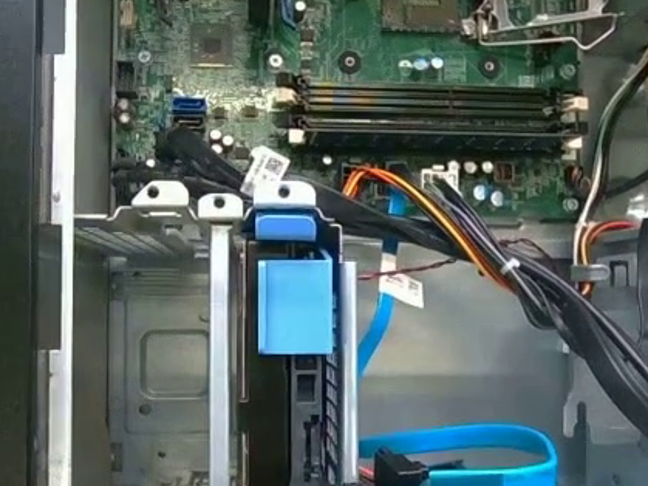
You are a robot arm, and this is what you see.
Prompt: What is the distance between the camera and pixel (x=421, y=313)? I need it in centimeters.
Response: 33.7

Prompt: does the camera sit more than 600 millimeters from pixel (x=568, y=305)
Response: No.

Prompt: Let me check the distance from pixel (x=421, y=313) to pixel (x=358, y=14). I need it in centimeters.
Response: 16.2

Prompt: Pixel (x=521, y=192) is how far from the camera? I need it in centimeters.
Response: 33.2

